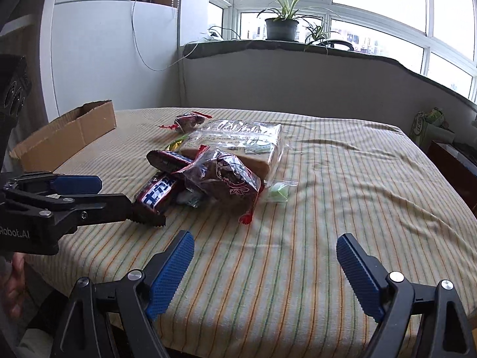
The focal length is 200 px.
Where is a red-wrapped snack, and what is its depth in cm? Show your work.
Pixel: (217, 172)
Edge pixels: (194, 160), (256, 201)
Span in the image = √((256 − 194)² + (201 − 160)²) = 74 px
Physical span ≈ 6.0 cm
Depth = focal length × physical span ÷ span in the image = 200 × 6.0 ÷ 74 = 16.2 cm
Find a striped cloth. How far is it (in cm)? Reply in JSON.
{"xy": [265, 296], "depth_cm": 11.0}
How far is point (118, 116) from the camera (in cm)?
40.7
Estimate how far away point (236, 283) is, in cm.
11.7
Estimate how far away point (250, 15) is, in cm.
115.6
